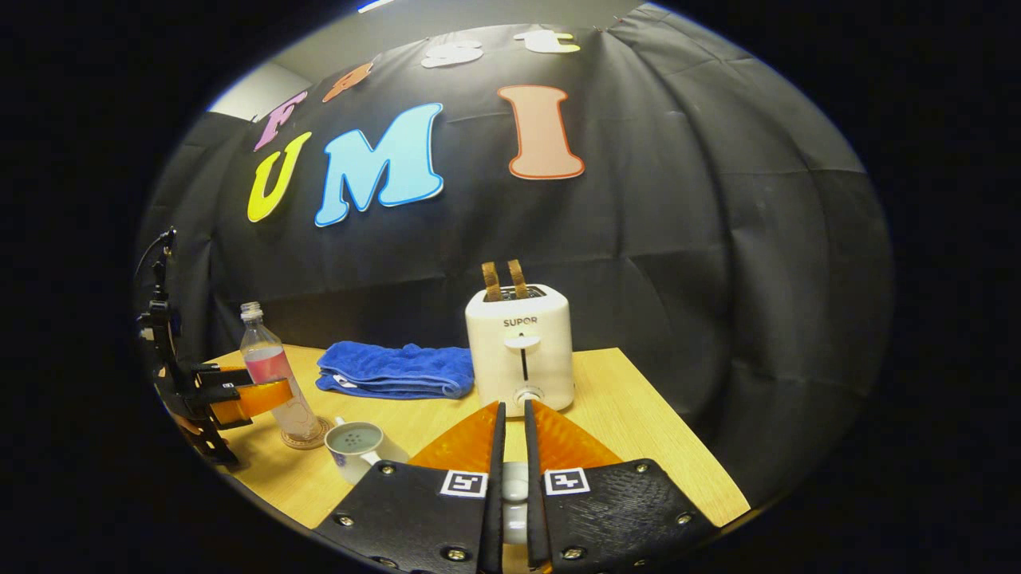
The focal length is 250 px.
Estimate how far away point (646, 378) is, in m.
0.466
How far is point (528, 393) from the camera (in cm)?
27.0
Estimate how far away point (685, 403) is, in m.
0.405
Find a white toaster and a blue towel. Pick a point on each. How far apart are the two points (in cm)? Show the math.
White toaster: pixel (519, 328), depth ≈ 26.3 cm
Blue towel: pixel (373, 371), depth ≈ 37.9 cm
Offset in the image plane ≈ 27.5 cm
Depth offset = 37.9 - 26.3 = 11.6 cm
Straight-line distance = √(offset in the image plane² + depth offset²) = √(27.5² + 11.6²) = 29.8 cm
